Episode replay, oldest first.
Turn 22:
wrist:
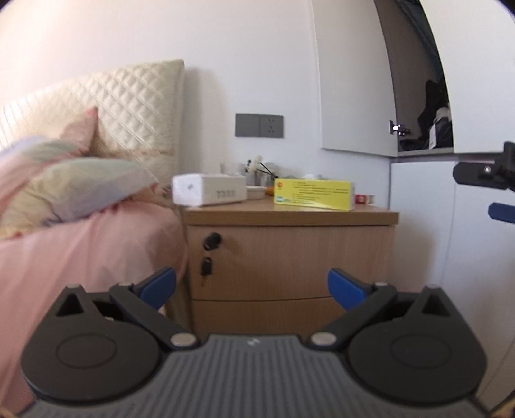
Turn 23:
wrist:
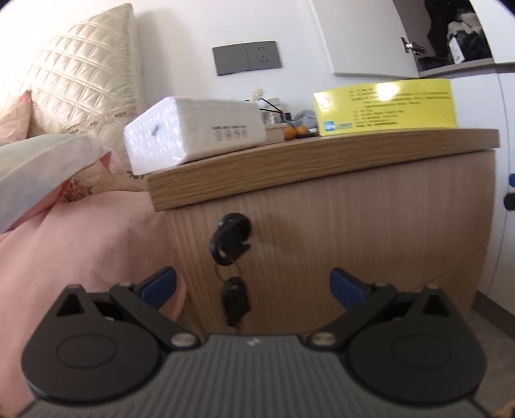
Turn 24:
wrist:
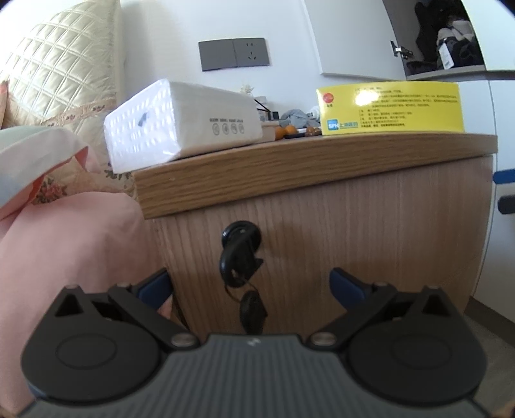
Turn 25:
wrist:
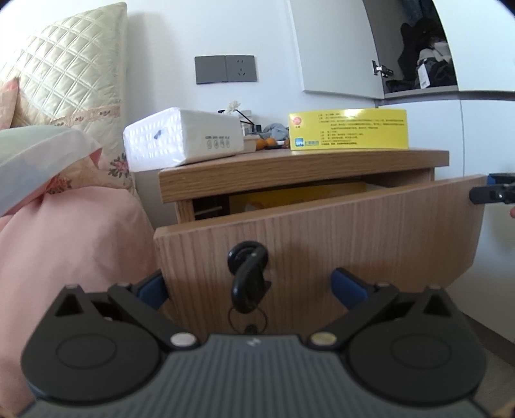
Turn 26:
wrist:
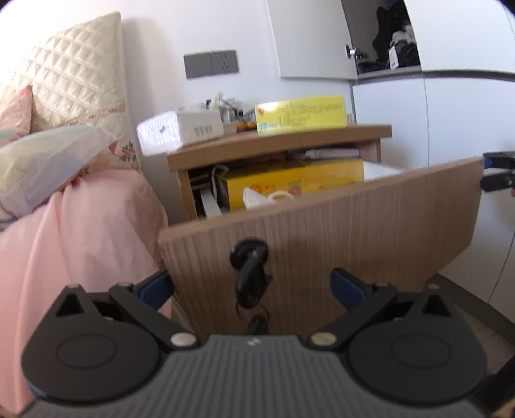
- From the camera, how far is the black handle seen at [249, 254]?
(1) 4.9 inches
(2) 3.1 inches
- (1) 4.9 inches
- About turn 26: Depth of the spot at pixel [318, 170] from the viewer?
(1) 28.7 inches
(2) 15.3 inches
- (2) 15.3 inches
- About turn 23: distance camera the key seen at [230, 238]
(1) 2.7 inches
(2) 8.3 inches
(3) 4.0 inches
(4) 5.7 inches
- (4) 5.7 inches
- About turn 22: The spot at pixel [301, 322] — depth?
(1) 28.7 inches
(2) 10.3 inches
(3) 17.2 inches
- (3) 17.2 inches
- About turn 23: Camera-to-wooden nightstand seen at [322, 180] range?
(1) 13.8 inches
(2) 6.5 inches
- (2) 6.5 inches
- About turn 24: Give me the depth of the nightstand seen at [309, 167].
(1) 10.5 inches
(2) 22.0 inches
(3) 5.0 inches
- (3) 5.0 inches
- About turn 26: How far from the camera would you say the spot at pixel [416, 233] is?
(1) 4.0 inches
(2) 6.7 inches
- (2) 6.7 inches
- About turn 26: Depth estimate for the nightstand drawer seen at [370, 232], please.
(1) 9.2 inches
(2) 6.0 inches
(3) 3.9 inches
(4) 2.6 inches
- (2) 6.0 inches
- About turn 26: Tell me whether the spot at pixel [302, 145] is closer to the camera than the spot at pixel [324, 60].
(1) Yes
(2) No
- (1) Yes
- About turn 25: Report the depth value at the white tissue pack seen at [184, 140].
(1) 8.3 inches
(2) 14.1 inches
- (1) 8.3 inches
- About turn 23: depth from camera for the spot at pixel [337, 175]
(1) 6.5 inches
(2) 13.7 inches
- (1) 6.5 inches
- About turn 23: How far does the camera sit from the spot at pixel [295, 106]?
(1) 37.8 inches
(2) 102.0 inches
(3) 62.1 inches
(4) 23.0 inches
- (4) 23.0 inches
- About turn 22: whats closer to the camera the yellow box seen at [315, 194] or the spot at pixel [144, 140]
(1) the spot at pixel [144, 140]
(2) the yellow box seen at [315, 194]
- (2) the yellow box seen at [315, 194]
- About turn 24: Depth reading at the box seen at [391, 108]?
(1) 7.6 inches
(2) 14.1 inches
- (1) 7.6 inches
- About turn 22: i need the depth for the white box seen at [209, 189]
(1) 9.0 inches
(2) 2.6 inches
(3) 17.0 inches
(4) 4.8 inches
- (3) 17.0 inches
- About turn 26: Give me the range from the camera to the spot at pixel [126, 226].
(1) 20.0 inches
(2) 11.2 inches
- (2) 11.2 inches
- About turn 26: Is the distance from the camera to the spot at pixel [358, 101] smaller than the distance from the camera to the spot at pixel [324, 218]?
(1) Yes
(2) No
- (2) No
